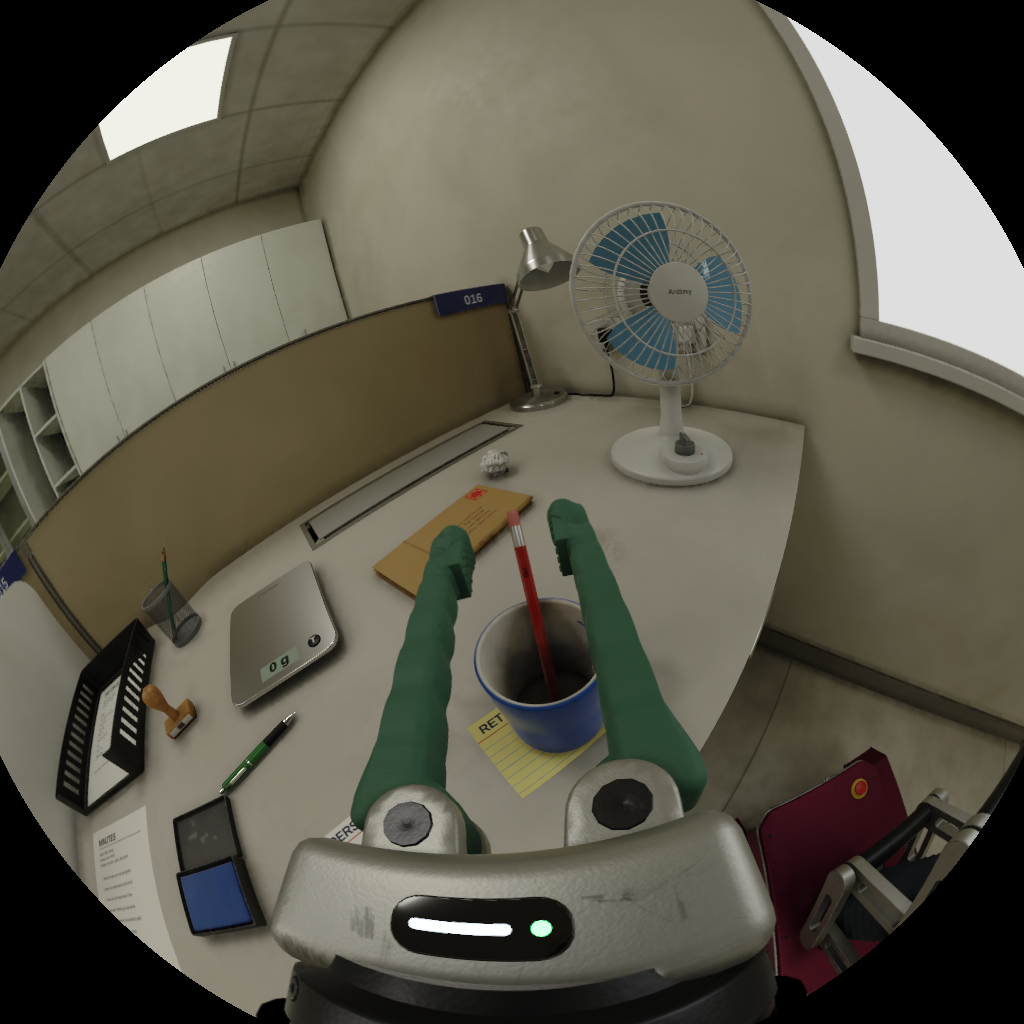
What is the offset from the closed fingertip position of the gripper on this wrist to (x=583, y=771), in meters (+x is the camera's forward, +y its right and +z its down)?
(0.016, 0.051, 0.171)

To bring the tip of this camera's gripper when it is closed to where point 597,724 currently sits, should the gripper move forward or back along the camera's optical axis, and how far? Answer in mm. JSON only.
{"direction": "forward", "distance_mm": 23}

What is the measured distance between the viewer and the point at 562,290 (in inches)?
31.23

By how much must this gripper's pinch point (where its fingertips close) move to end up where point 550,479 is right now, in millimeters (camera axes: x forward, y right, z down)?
(374, 63, -65)

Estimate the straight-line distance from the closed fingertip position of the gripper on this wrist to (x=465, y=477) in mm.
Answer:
466

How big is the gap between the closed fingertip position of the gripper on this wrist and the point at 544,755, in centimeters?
17.1

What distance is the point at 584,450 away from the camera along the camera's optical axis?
0.611 m

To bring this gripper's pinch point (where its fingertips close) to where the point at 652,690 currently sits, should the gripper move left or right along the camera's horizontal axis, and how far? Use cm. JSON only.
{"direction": "right", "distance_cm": 2.9}

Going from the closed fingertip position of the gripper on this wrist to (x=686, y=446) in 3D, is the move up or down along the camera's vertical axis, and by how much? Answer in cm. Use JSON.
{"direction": "up", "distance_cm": 10.6}

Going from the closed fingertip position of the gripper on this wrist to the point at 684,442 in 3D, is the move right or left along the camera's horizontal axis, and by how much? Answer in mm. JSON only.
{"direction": "right", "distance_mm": 246}

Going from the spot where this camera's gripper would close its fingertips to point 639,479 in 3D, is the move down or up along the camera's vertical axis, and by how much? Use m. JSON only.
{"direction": "up", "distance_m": 0.061}

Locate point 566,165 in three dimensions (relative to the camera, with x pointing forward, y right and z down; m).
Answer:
(0.530, 0.136, -0.865)

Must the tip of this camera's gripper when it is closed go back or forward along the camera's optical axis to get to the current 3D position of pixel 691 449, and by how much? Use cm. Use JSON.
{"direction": "forward", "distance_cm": 26.4}

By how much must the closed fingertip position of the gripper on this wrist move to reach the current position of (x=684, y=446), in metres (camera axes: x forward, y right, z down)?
(0.265, 0.246, -0.106)

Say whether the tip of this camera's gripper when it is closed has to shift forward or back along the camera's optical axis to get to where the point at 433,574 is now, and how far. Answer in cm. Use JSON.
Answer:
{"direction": "back", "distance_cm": 3.7}

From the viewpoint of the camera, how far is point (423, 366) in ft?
2.700

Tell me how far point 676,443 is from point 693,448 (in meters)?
0.026

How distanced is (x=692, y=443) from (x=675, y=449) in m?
0.027

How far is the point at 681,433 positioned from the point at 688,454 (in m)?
0.034

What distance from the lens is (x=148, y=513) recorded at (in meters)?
0.432
